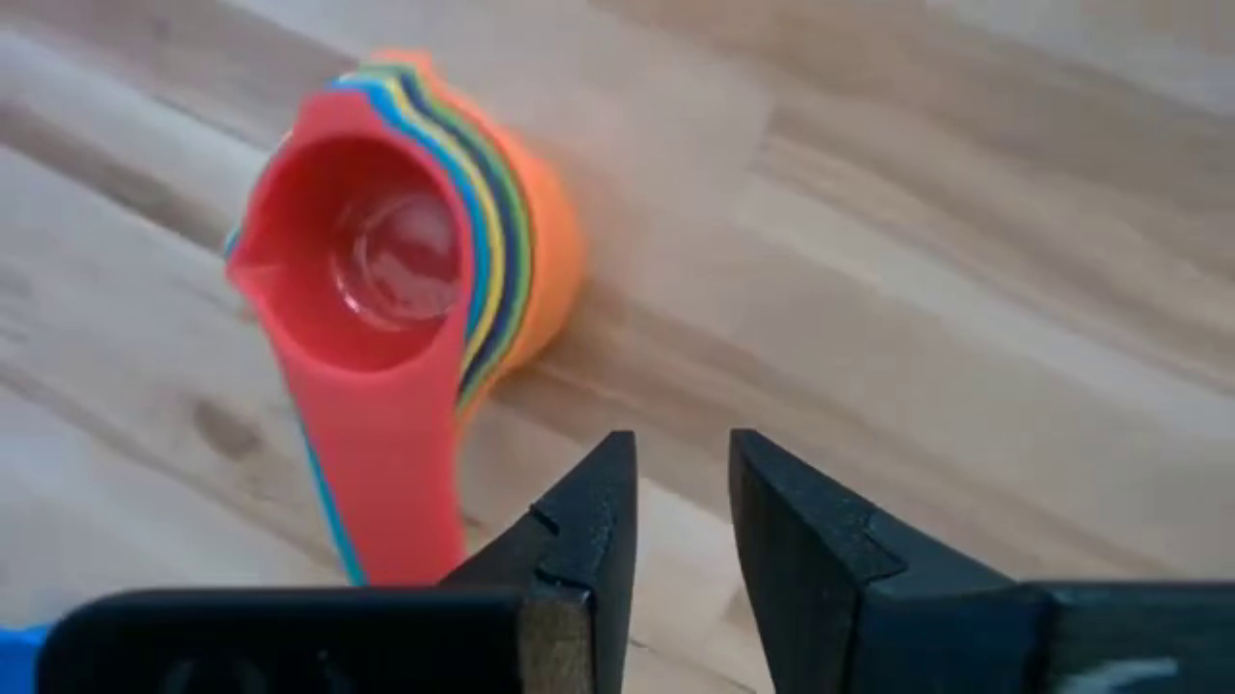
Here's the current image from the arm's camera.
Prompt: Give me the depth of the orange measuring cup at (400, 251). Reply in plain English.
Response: Close to 167 millimetres.

